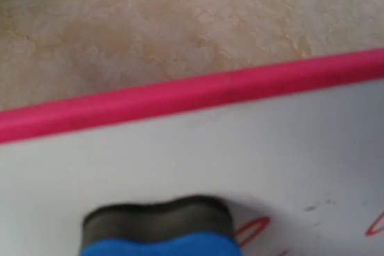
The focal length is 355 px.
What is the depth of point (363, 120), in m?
0.08
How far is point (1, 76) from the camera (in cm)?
36.9
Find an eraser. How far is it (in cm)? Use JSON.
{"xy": [160, 240], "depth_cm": 7.2}
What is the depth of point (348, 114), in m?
0.08
